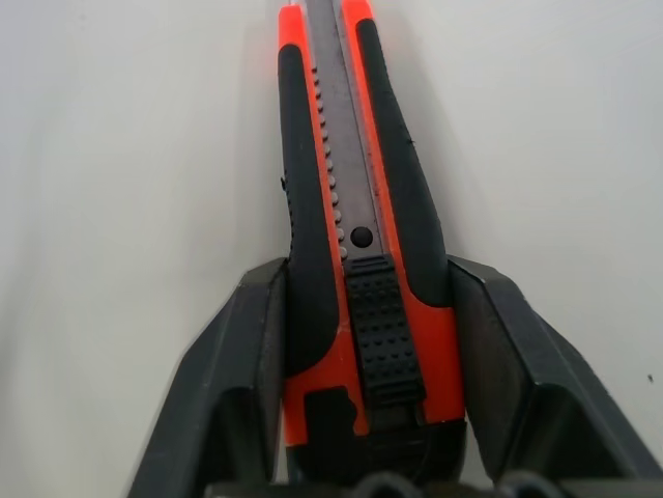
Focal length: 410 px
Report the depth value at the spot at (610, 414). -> About 5.8 centimetres.
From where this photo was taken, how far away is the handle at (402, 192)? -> About 9.5 centimetres.
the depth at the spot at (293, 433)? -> About 7.8 centimetres.
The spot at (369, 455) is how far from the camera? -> About 7.8 centimetres.
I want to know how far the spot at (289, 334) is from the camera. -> About 8.3 centimetres.
